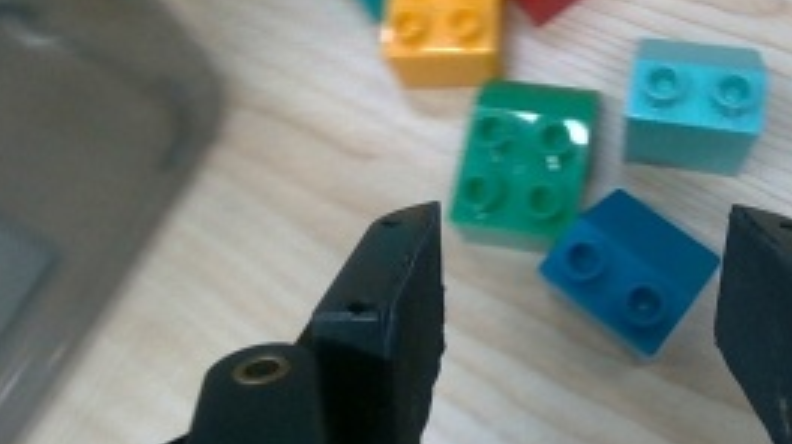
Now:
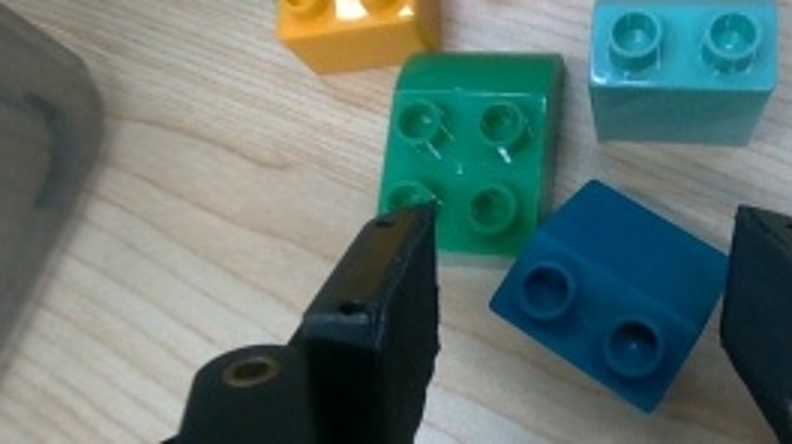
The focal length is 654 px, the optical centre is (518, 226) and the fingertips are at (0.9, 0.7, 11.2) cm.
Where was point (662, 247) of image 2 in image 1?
[668, 241]
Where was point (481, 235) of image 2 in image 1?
[533, 219]
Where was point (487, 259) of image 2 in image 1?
[535, 237]
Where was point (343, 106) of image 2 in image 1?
[420, 114]
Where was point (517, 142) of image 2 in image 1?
[566, 153]
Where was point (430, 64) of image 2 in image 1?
[500, 89]
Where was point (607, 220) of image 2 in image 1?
[628, 218]
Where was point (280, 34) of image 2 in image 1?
[385, 53]
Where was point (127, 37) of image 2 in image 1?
[246, 41]
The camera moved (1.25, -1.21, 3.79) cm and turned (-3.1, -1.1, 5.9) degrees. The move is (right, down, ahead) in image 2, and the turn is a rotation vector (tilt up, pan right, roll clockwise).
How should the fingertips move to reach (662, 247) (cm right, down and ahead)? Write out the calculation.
Match in image 1: (668, 241)
Lens distortion: small
With the camera's turn undone = (668, 241) rotated by (3.1, 1.1, -5.9) degrees = (680, 189)
Parallax in y = 189 - 247 = -58 px
Pixels from centre = 189 - 226 = -37 px
Depth = (focal length * move down - pixels from centre * move ahead) / parallax = (654 * (-1.21) - (-37) * 3.79) / (-58) = (-791.34 - (-140.23)) / (-58) = -651.11 / (-58) = 11.2 cm
Right of the camera = (x - centre x) * depth / focal length = (662 - 518) * 11.2 / 654 = 2.5 cm
Down from the camera = (y - centre y) * depth / focal length = (247 - 226) * 11.2 / 654 = 0.4 cm
Offset = (right, down, depth) - fingertips = (2.5, 0.4, 11.2) - (0.9, 0.7, 11.2) = (1.6, -0.3, 0.0) cm
Between the fingers? yes
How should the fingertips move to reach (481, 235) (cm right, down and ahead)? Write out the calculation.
Match in image 1: (533, 219)
Lens distortion: small
With the camera's turn undone = (533, 219) rotated by (3.1, 1.1, -5.9) degrees = (543, 181)
Parallax in x = 543 - 481 = 62 px
Pixels from centre = 543 - 518 = 25 px
Depth = (focal length * move right - pixels from centre * move ahead) / parallax = (654 * 1.25 - 25 * 3.79) / 62 = (817.5 - 94.75) / 62 = 722.75 / 62 = 11.7 cm
Right of the camera = (x - centre x) * depth / focal length = (481 - 518) * 11.7 / 654 = -0.7 cm
Down from the camera = (y - centre y) * depth / focal length = (235 - 226) * 11.7 / 654 = 0.2 cm
Offset = (right, down, depth) - fingertips = (-0.7, 0.2, 11.7) - (0.9, 0.7, 11.2) = (-1.6, -0.5, 0.5) cm
Between the fingers? maybe
